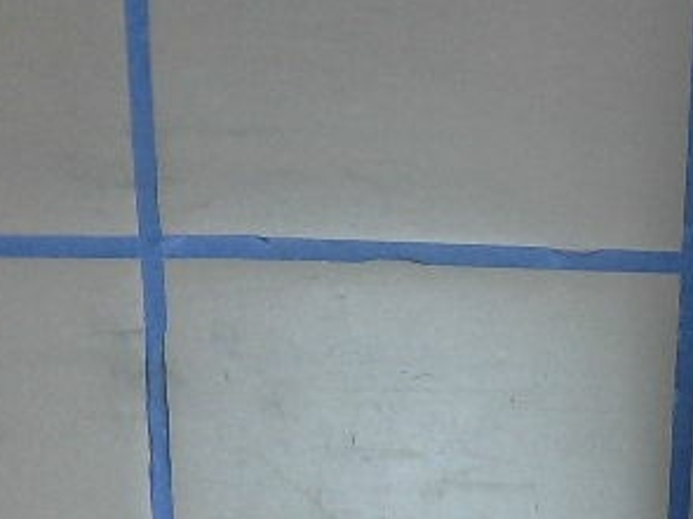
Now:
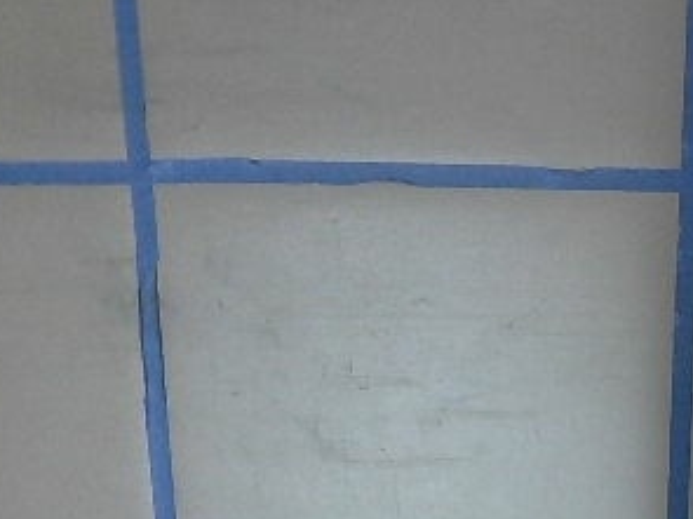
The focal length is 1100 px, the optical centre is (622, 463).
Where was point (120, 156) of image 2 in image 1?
[132, 231]
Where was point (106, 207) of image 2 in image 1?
[116, 281]
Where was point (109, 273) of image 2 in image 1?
[118, 344]
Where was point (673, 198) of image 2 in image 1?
[674, 279]
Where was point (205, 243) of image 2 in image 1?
[214, 316]
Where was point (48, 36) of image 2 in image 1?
[63, 113]
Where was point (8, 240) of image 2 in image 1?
[18, 310]
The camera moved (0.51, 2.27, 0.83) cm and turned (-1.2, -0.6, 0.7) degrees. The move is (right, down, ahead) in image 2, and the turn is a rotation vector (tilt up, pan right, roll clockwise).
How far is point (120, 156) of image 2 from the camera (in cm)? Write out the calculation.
In image 1: (132, 231)
Lens distortion: small
With the camera's turn undone = (132, 231) rotated by (1.2, 0.6, -0.7) degrees = (141, 214)
Parallax in y = 214 - 156 = 58 px
Pixels from centre = 214 - 463 = -249 px
Depth = (focal length * move down - pixels from centre * move ahead) / parallax = (1100 * 2.27 - (-249) * 0.83) / 58 = (2497 - (-206.67)) / 58 = 2703.67 / 58 = 46.6 cm
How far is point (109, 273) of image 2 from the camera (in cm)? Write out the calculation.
In image 1: (118, 344)
Lens distortion: small
With the camera's turn undone = (118, 344) rotated by (1.2, 0.6, -0.7) degrees = (129, 327)
Parallax in y = 327 - 273 = 54 px
Pixels from centre = 327 - 463 = -136 px
Depth = (focal length * move down - pixels from centre * move ahead) / parallax = (1100 * 2.27 - (-136) * 0.83) / 54 = (2497 - (-112.88)) / 54 = 2609.88 / 54 = 48.3 cm
